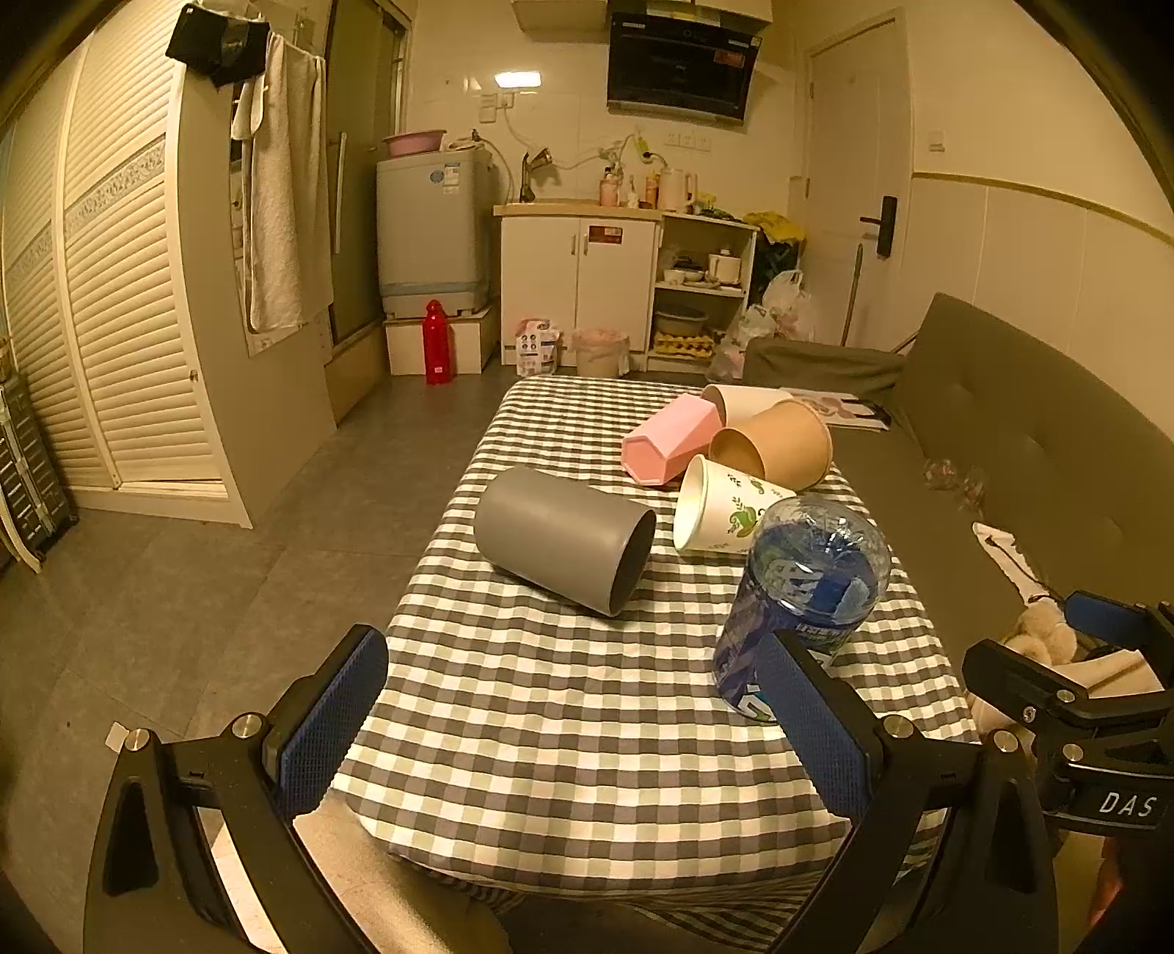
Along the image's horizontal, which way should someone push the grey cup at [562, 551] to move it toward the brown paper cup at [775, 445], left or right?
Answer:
Right
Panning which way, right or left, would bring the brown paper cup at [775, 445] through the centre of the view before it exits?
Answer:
Right
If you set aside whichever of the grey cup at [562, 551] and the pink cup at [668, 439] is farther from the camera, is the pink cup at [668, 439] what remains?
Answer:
No
